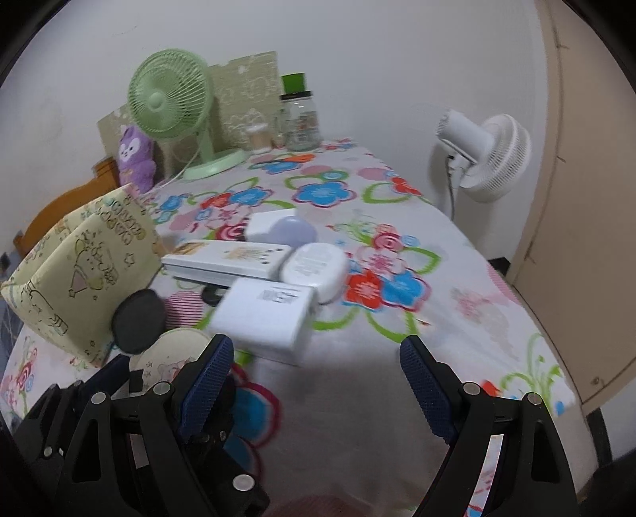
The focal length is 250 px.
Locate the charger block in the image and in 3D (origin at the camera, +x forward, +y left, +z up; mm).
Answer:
(266,314), at (135, 28, -24)

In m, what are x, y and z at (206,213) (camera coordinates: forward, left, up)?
(0.312, 0.153, 0.082)

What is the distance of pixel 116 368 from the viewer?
114mm

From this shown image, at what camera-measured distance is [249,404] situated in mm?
119

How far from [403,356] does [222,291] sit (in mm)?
140

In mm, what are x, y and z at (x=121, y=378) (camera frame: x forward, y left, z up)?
(116, 133, -72)

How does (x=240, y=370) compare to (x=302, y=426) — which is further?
(x=240, y=370)

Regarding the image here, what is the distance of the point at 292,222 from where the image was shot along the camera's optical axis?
0.646 ft

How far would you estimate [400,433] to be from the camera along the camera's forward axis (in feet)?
0.321

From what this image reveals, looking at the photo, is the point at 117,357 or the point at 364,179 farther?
the point at 364,179

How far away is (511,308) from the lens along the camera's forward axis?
0.454 ft

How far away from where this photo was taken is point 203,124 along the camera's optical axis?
1.438ft

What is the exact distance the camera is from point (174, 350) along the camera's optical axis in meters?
0.132

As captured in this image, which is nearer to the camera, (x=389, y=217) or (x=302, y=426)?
(x=302, y=426)

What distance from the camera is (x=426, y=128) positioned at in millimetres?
604

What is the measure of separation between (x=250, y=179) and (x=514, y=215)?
1.141m

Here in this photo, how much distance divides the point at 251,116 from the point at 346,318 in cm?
63.0

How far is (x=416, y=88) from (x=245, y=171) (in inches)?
21.78
